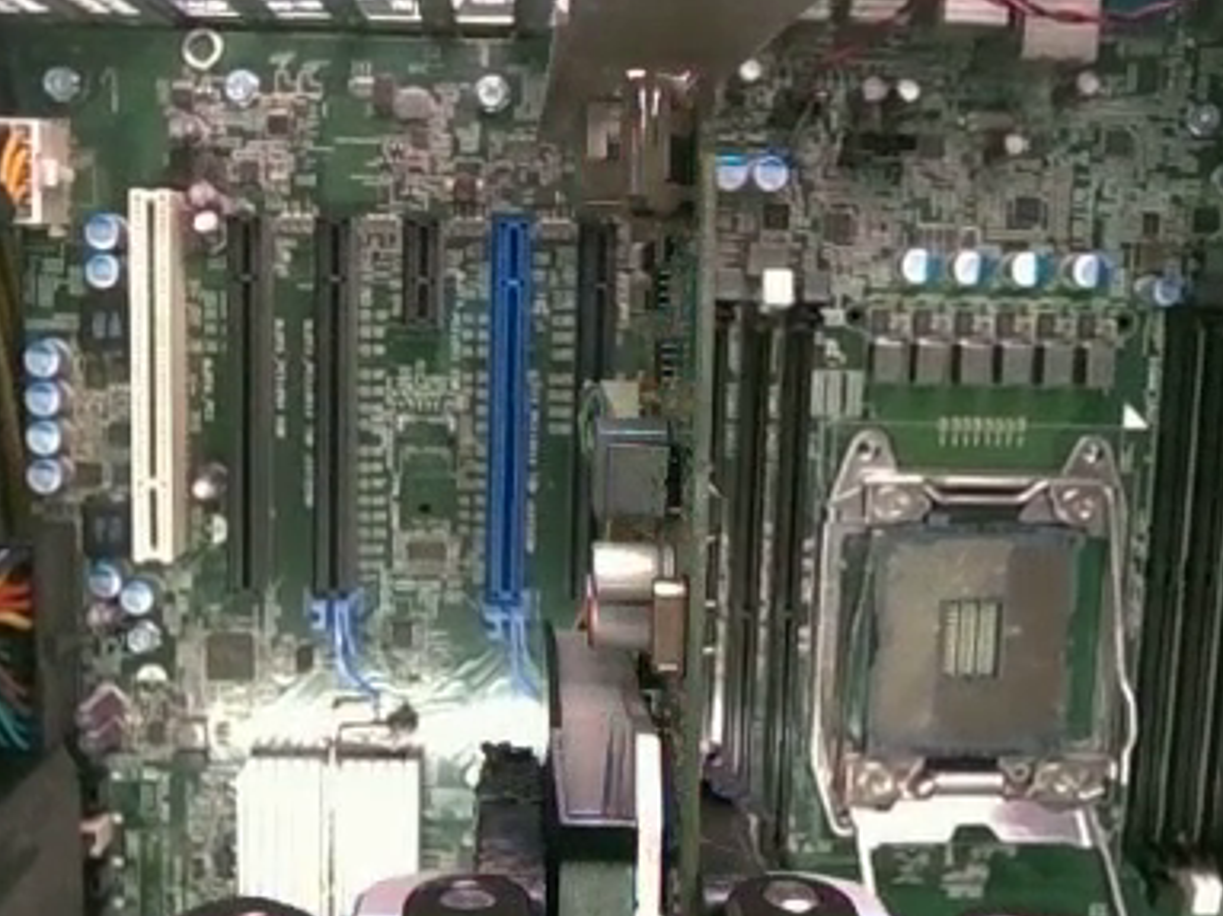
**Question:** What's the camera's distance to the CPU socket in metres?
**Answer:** 0.311 m.

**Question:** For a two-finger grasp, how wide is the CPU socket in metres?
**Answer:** 0.077 m.

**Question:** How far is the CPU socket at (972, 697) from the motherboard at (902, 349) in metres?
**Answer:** 0.089 m.

